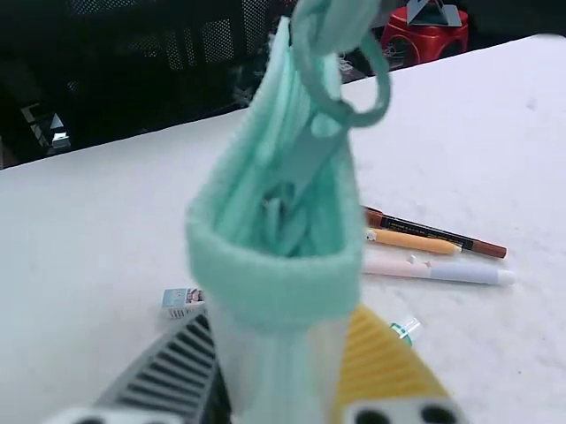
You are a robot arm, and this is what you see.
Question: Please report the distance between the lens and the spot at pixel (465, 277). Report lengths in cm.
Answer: That's 29.5 cm.

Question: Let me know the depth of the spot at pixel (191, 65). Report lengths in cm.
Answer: It's about 58.6 cm away.

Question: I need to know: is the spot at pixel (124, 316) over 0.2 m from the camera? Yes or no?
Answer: yes

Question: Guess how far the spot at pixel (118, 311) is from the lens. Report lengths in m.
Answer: 0.297 m or so.

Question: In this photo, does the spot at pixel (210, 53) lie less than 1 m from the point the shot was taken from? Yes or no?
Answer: yes

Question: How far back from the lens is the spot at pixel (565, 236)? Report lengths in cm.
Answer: 32.8 cm, roughly.

